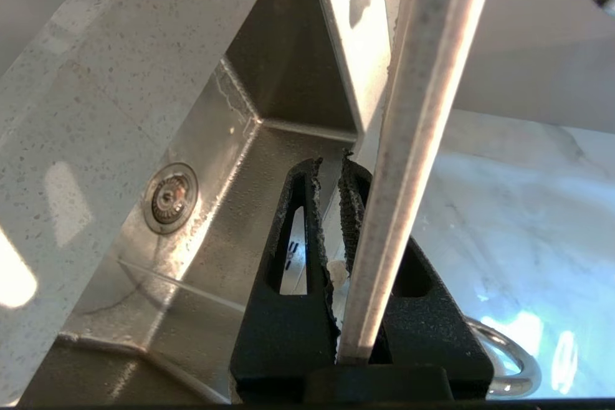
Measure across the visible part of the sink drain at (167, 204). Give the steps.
True size ≈ 11.4 cm
Opposite edges: (157, 232), (183, 164)
Size in the image = √((183 - 157)² + (232 - 164)²) = 73 px
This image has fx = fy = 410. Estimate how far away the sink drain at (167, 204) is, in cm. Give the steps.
Depth = focal length · true size / size in the image = 410 · 11.4 / 73 = 64.0 cm
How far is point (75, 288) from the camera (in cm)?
25.5
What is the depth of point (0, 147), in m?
0.197
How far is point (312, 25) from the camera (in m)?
0.533
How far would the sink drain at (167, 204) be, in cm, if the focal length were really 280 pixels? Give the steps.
Depth = focal length · true size / size in the image = 280 · 11.4 / 73 = 43.7 cm
